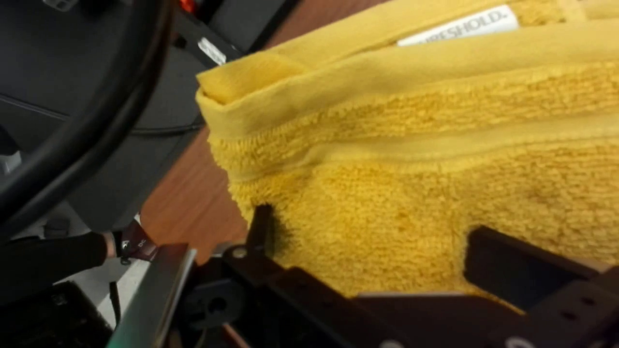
| depth reading for pixel [464, 333] | 83 mm. |
| pixel [287, 233] depth | 158 mm. |
| far object pixel [155, 277] vs pixel [507, 283] | Pixel [507, 283]. |
| depth at pixel [271, 200] | 155 mm. |
| pixel [482, 57] observed depth | 135 mm. |
| pixel [374, 254] distance from viewpoint | 154 mm. |
